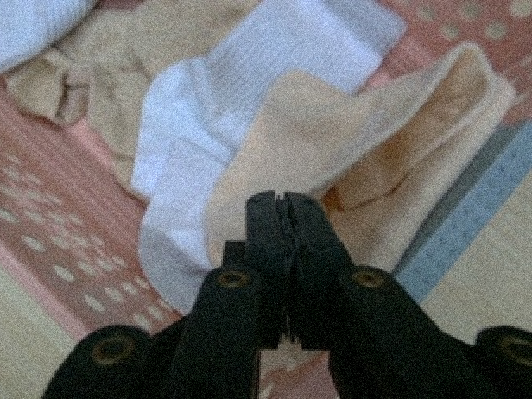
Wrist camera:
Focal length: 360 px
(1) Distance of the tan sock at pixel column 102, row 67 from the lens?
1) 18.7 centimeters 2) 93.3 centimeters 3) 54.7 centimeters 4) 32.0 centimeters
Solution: 1)
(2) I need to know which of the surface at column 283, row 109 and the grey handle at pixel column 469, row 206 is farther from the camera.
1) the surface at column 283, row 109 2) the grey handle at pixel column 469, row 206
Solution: 1)
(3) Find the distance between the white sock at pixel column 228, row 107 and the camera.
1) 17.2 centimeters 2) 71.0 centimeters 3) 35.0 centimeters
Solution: 1)
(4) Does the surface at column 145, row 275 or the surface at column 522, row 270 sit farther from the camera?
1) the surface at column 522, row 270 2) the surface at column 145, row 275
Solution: 1)
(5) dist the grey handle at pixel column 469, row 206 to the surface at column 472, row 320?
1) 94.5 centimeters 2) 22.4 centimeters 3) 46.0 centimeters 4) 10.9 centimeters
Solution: 4)
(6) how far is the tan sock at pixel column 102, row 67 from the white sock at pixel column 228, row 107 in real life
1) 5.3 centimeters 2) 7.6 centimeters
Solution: 2)
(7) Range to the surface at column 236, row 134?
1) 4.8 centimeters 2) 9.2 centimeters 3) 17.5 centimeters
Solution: 3)
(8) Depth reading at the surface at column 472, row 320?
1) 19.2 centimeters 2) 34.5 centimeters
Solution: 1)
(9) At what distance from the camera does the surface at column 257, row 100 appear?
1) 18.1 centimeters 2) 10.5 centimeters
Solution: 1)
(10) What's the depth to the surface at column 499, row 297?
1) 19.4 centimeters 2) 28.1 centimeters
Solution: 1)
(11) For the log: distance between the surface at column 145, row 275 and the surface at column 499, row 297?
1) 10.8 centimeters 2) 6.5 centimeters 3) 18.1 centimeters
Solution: 3)
